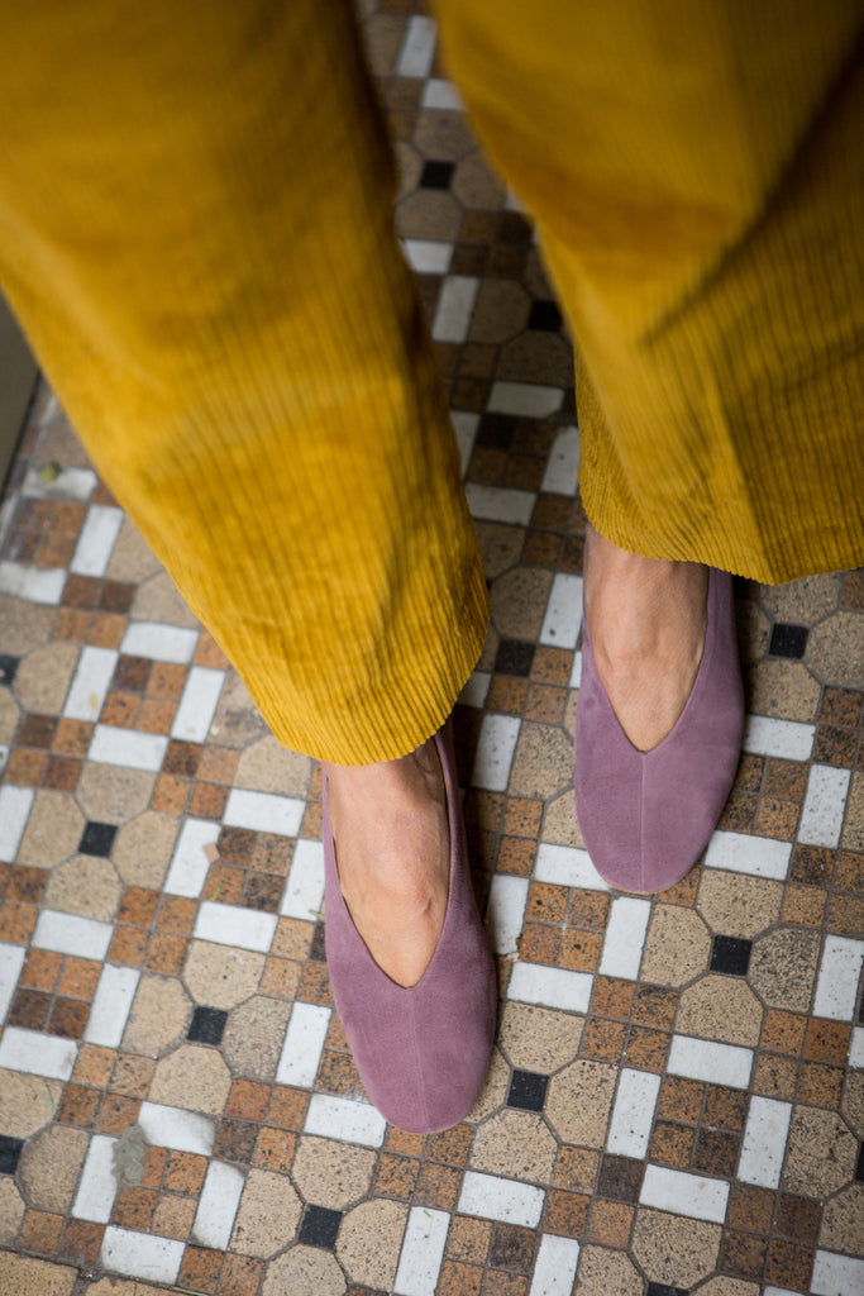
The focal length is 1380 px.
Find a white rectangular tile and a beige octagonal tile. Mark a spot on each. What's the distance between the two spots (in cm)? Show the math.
White rectangular tile: at (304, 1044), depth: about 73.5 cm
Beige octagonal tile: at (582, 1101), depth: about 70.8 cm
Difference in the image plane: about 14.7 cm
Depth difference = 73.5 - 70.8 = 2.7 cm
Distance = sqrt(difference in the image plane^2 + depth difference^2) = sqrt(14.7^2 + 2.7^2) = 14.9 cm
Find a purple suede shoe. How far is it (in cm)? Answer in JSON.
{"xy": [425, 1015], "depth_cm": 68.8}
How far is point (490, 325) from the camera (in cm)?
83.8
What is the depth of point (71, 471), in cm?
85.7
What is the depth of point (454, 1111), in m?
0.697
